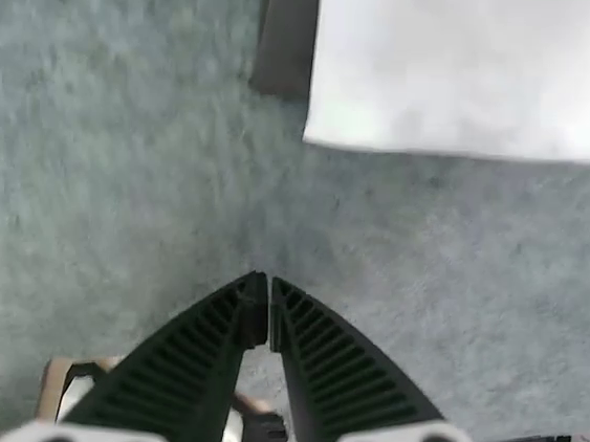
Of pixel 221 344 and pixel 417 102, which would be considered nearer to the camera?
pixel 221 344

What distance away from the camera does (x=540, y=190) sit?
218 mm

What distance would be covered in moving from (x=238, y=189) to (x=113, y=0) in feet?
0.301

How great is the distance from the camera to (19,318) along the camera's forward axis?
254 mm

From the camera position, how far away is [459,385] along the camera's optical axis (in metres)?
0.268

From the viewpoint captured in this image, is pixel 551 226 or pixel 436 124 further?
pixel 551 226

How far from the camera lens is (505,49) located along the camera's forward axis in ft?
0.523

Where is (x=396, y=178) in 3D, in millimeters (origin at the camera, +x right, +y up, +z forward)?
(47, 20, 217)

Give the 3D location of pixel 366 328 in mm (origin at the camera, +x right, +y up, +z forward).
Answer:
(38, -57, 251)

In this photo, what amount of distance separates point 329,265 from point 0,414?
22.0 centimetres

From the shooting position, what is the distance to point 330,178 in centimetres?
21.7

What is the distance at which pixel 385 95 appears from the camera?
0.173m

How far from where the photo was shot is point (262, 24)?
0.190 metres

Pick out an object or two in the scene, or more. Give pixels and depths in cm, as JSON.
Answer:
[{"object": "white shirt", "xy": [477, 53], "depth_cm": 16.1}]

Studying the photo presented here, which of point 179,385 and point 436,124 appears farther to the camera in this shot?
point 436,124

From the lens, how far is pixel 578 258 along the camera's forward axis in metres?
0.233

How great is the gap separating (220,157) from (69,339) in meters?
0.135
